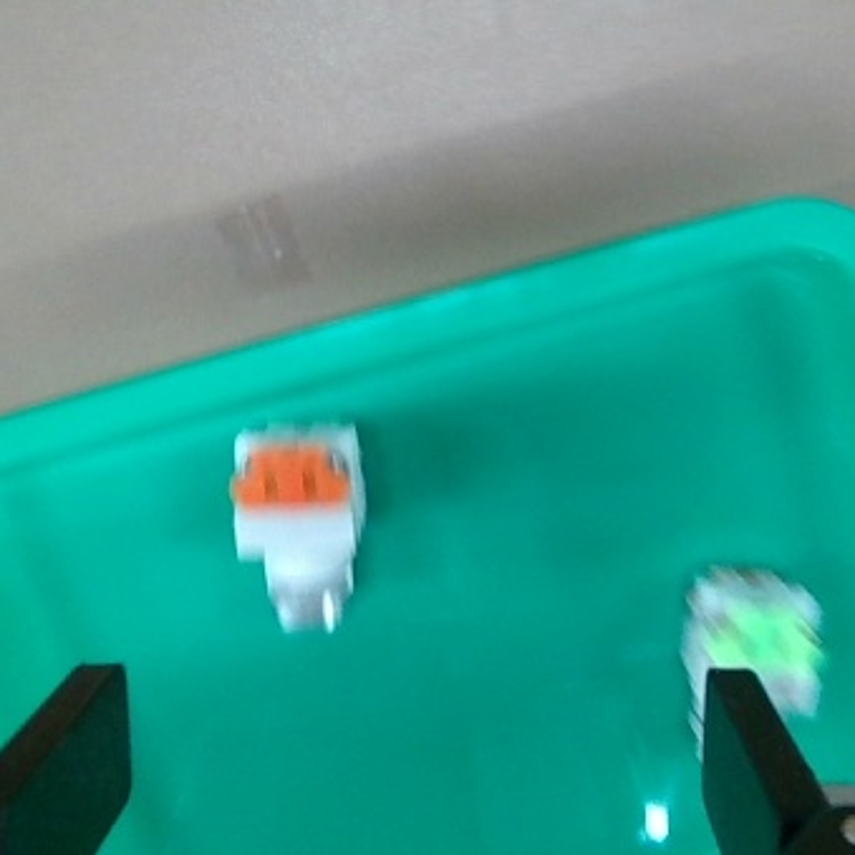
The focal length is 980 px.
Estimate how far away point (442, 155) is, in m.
0.304
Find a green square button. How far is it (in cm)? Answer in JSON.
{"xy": [752, 634], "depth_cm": 30.9}
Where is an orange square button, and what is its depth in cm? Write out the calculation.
Pixel: (293, 500)
Opposite edges: (298, 430), (298, 629)
Apparent size = 629 - 430 = 199 px
Physical size: about 6.4 cm
Depth = focal length * physical size / apparent size = 980 * 6.4 / 199 = 31.5 cm
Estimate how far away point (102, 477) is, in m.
0.327
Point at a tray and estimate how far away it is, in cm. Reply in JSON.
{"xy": [551, 336], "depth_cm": 31.5}
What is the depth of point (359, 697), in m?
0.346
